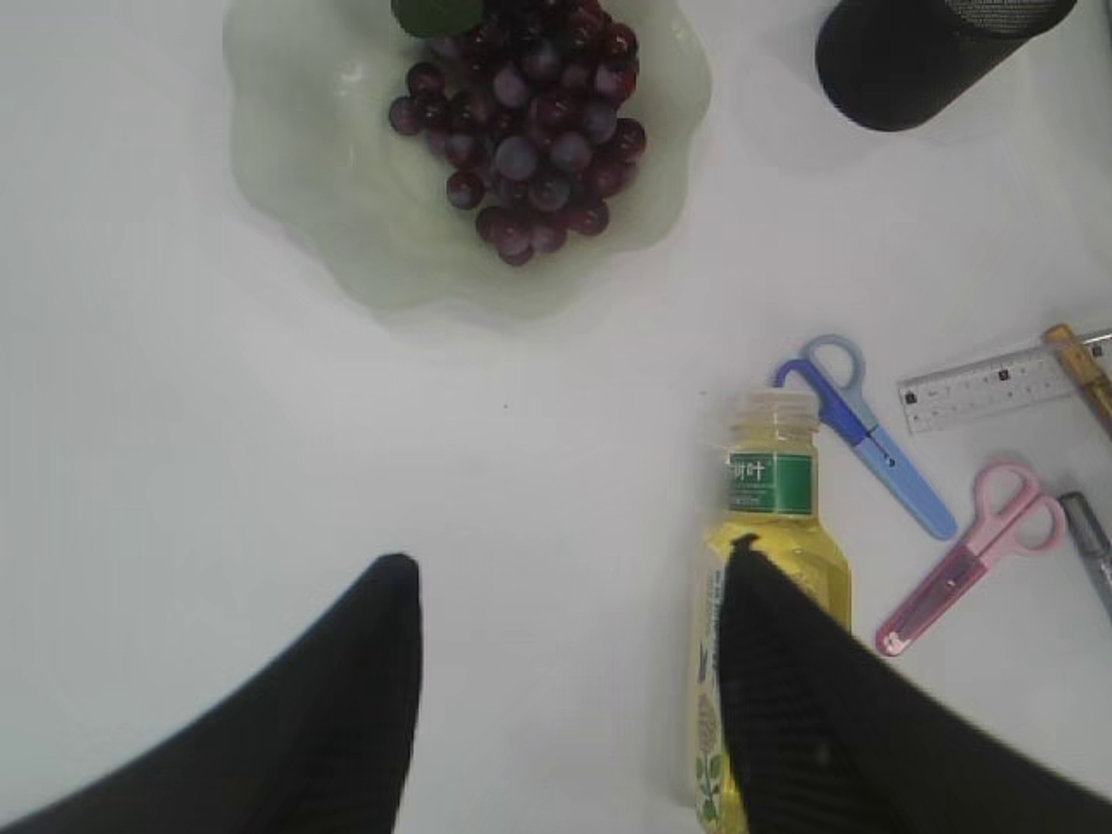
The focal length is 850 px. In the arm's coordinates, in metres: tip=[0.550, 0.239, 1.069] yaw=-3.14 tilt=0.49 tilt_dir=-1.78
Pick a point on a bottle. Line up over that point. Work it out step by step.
Bottle: at (772, 523)
Going straight down, the gripper lands at: (494, 522)
Gap right in the image ≈ 0.125 m
Gap up in the image ≈ 0.003 m
Image right, in the arm's axes = (cos(yaw), sin(yaw)) = (cos(-3.14), sin(-3.14)) = (-1.000, -0.002)
Image up, in the arm's axes = (-sin(yaw), cos(yaw)) = (0.002, -1.000)
Move = gap right × image right + gap up × image up = 0.125 × (-1.000, -0.002) + 0.003 × (0.002, -1.000) = (-0.125, -0.003) m
Target = tip + move = (0.550, 0.239) + (-0.125, -0.003) = (0.425, 0.236) m
Distance to move = √((-0.125)² + (-0.003)²) = 0.125 m
Lined up already (within 0.02 m)? 0.125 ≥ 0.02, so no
